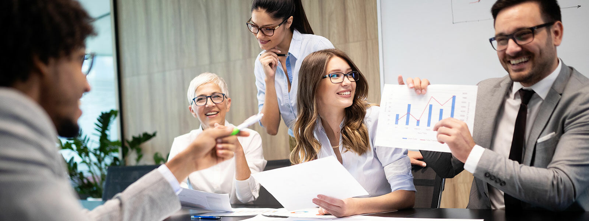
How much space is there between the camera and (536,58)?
1627 millimetres

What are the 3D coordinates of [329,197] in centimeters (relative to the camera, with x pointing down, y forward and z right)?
(32, 155, 13)

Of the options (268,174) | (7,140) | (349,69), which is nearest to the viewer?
(7,140)

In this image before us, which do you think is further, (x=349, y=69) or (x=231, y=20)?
(x=231, y=20)

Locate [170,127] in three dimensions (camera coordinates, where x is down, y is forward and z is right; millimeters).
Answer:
(225, 5527, -1598)

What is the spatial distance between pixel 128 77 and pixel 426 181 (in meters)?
4.98

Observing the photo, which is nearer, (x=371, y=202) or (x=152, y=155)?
(x=371, y=202)

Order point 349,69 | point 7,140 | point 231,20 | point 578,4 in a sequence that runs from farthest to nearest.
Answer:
1. point 231,20
2. point 578,4
3. point 349,69
4. point 7,140

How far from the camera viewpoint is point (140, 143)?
5.57 metres

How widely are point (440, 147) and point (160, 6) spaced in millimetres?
4778

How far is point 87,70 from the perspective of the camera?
3.01 ft

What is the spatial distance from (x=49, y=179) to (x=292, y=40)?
2.02m

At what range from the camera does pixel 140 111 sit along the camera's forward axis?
233 inches

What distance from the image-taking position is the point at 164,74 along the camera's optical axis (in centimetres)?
554

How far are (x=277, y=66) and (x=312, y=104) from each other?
1.62 feet

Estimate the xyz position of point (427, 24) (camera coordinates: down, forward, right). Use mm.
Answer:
(-674, 3379, 1050)

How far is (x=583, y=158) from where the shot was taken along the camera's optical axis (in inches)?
58.5

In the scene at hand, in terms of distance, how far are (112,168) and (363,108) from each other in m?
1.96

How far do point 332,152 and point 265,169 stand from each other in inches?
25.7

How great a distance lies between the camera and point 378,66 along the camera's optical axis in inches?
144

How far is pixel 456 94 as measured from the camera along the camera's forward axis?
161 centimetres

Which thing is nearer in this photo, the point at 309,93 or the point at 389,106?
the point at 389,106

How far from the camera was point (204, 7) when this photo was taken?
5016 mm
